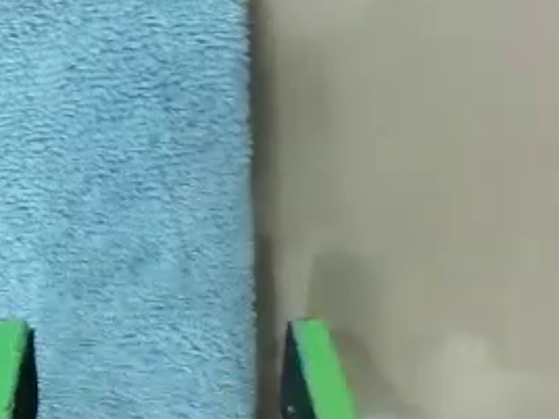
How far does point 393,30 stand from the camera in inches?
5.66

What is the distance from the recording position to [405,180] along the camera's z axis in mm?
152

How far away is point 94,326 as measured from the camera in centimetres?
16.2

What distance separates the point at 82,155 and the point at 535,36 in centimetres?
9.4

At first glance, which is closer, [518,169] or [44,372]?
[518,169]

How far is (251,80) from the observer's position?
0.514 ft

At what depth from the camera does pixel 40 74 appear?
0.149m

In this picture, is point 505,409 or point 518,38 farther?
point 505,409

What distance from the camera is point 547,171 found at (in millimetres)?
142

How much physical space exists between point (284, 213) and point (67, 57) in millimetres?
57

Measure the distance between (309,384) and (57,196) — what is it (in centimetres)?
6.9

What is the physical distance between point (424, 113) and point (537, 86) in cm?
2.3

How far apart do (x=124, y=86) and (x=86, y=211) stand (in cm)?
2.9

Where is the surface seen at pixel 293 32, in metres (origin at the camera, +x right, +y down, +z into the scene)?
(0.003, -0.036, 0.150)

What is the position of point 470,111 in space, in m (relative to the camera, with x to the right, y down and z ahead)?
(0.038, -0.018, 0.144)

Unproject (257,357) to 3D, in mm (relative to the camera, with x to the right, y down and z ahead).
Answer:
(-5, 35, 175)

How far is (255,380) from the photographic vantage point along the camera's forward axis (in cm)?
17.7

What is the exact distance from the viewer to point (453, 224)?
0.151m

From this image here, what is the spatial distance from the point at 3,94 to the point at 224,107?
4.9cm

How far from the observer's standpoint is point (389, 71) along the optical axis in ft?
0.481
